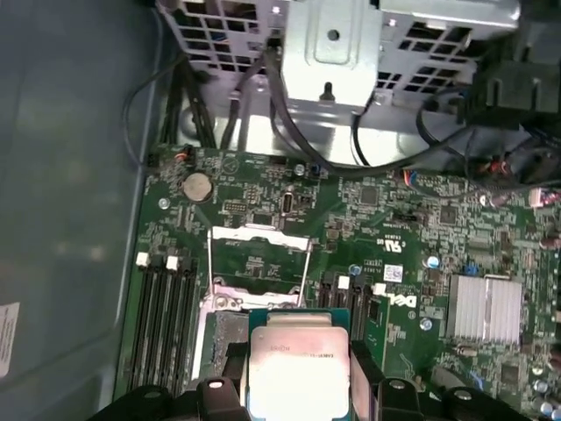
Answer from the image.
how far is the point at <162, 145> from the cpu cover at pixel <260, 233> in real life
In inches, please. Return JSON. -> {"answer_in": 3.8}
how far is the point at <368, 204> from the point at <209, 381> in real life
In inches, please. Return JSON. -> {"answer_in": 7.0}
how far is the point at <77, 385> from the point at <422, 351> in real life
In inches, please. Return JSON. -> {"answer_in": 8.7}
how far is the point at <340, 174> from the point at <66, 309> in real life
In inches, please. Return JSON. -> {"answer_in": 7.1}
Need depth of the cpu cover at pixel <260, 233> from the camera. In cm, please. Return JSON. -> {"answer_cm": 24.8}
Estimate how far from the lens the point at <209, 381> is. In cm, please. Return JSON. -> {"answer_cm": 10.7}
